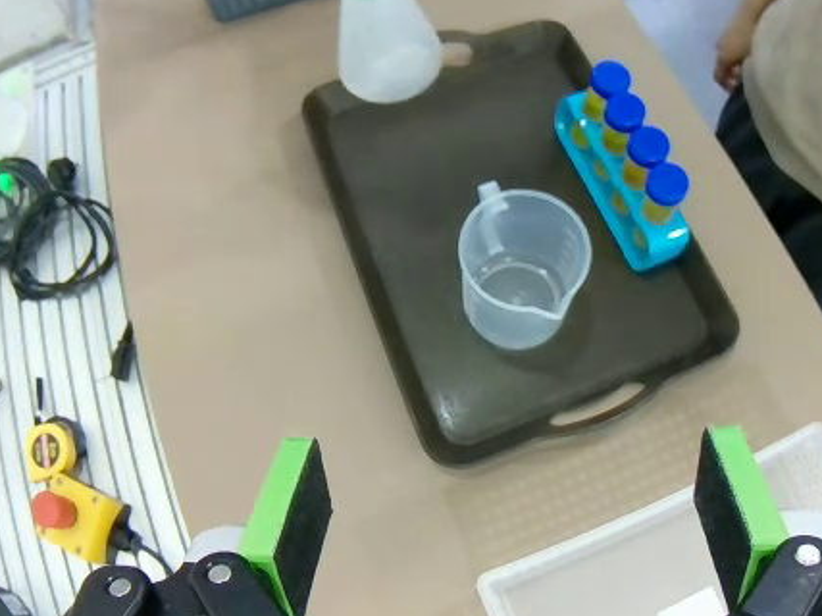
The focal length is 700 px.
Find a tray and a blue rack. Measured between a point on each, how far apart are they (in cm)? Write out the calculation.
Tray: pixel (405, 164), depth ≈ 65.7 cm
Blue rack: pixel (647, 245), depth ≈ 57.6 cm
Offset in the image plane ≈ 22.7 cm
Depth offset = 65.7 − 57.6 = 8.1 cm
Distance = √(offset in the image plane² + depth offset²) = √(22.7² + 8.1²) = 24.1 cm
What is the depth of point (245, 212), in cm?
63.5
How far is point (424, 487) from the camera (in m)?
0.537
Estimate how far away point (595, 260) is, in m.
0.623
